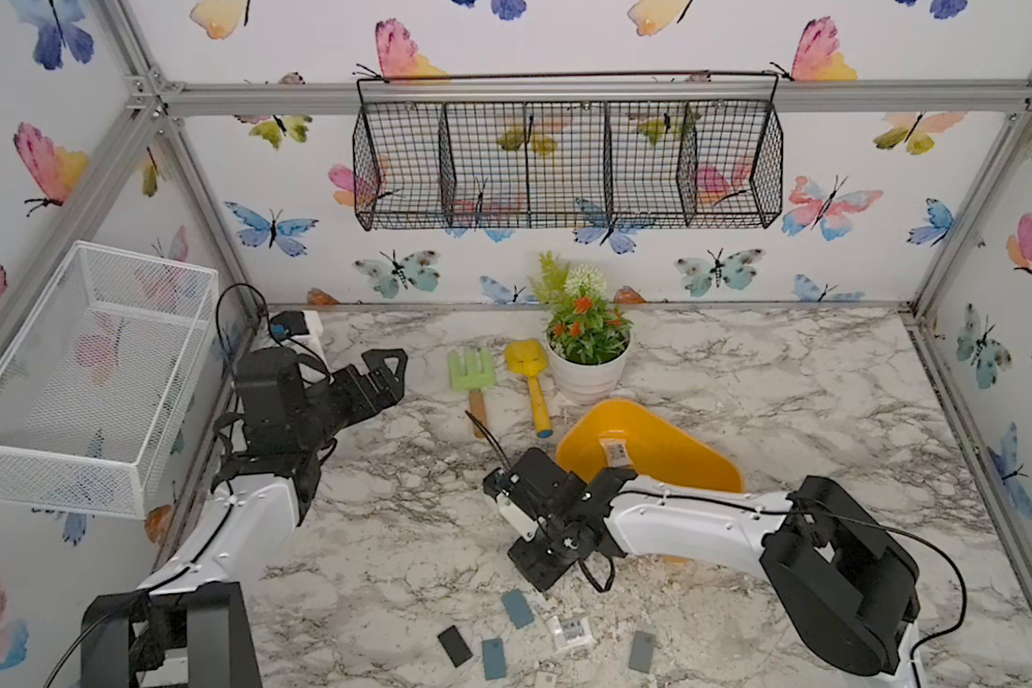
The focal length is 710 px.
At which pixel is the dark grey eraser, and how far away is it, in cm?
(453, 645), 86.8 cm
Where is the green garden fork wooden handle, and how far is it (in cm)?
(468, 375), 113.7 cm
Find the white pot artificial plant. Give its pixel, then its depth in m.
(587, 336), 0.986 m
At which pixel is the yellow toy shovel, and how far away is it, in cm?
(528, 357), 113.6 cm
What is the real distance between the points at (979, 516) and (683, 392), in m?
0.444
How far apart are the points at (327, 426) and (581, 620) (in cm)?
39.4
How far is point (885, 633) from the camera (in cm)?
51.6
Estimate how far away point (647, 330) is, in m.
1.211
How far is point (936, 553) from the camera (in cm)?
49.3
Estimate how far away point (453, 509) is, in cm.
99.2
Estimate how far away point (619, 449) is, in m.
1.034
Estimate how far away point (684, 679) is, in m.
0.845
